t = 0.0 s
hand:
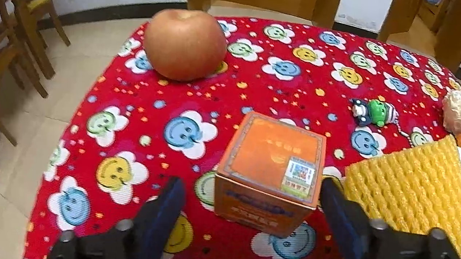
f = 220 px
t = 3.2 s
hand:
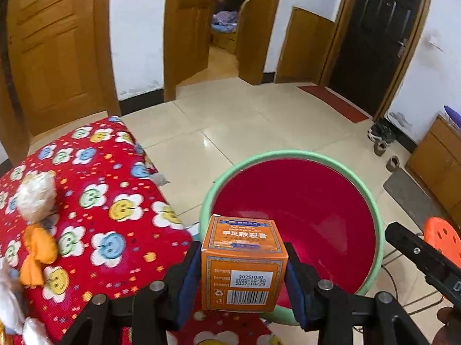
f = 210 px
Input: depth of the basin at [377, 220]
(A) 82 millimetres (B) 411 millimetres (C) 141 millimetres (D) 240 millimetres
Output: D
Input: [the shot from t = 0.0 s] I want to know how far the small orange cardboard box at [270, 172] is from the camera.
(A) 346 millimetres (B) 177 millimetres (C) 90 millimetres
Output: C
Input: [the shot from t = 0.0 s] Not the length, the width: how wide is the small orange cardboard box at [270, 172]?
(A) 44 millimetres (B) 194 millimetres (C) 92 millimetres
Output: A
